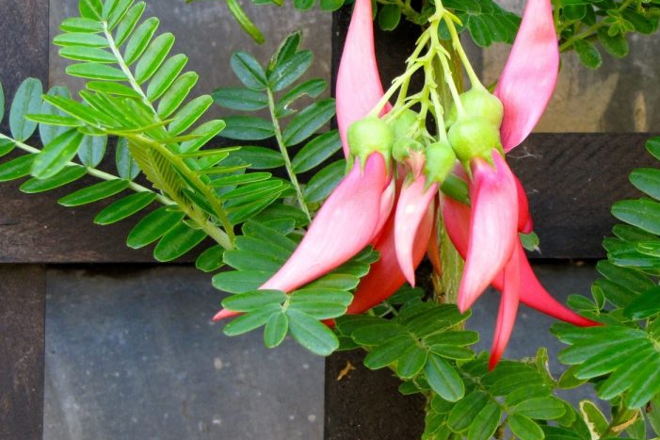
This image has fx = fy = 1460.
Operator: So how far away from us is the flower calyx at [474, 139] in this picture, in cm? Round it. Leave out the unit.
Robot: 43
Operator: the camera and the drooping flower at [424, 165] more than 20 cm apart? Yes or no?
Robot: Yes.
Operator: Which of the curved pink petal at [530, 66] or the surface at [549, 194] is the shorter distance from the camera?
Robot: curved pink petal at [530, 66]
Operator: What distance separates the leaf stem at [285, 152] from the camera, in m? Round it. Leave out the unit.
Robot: 0.55
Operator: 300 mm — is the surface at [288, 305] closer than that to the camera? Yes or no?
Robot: No.
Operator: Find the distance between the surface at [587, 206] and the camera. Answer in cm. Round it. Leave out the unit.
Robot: 63
